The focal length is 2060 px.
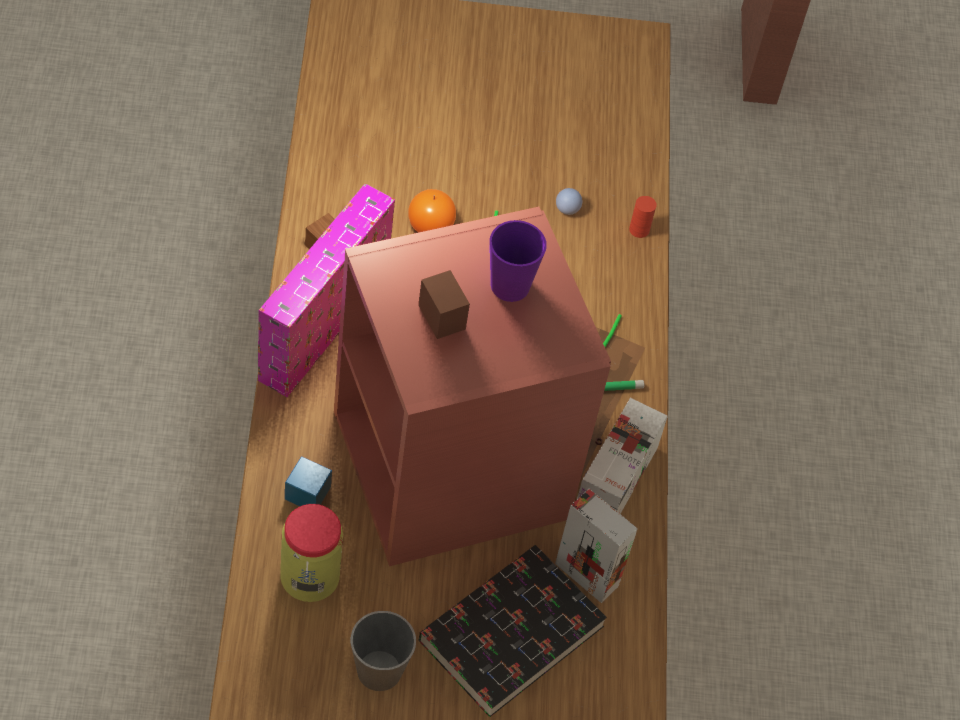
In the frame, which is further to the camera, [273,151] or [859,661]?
[273,151]

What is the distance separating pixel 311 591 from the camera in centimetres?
286.5

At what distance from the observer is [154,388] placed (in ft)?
12.676

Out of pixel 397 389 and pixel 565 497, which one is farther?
pixel 565 497

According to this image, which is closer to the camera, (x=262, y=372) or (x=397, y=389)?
(x=397, y=389)

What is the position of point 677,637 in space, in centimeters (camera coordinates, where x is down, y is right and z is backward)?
(49.6, 35.3, -367.7)

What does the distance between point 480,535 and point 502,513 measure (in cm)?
5.7

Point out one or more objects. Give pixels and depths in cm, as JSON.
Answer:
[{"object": "jar", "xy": [311, 553], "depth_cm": 278.0}, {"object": "block", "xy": [443, 304], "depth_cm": 263.7}]

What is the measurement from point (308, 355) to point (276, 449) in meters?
0.151

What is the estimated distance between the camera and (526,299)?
107.31 inches

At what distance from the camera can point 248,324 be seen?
3965 millimetres

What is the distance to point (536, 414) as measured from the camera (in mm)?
2718

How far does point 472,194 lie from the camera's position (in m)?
3.334

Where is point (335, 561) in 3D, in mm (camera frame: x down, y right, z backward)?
(277, -199, -2827)

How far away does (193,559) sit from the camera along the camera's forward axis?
3.671m

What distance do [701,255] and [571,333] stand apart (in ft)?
4.957

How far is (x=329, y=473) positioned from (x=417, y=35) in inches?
36.05

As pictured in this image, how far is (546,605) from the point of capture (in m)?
2.897
